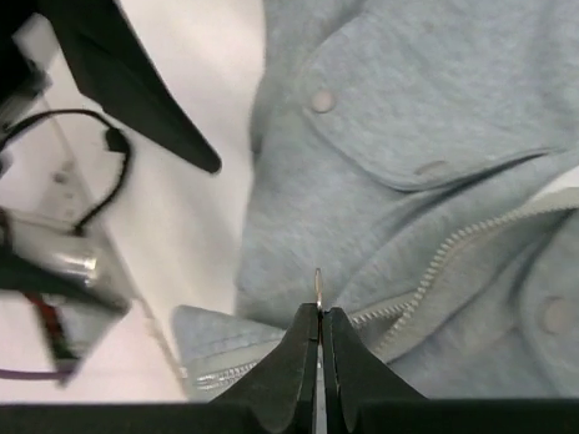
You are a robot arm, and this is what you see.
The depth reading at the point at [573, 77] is 22 cm.
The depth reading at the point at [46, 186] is 56 cm.
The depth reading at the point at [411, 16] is 30 cm.
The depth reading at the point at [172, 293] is 42 cm.
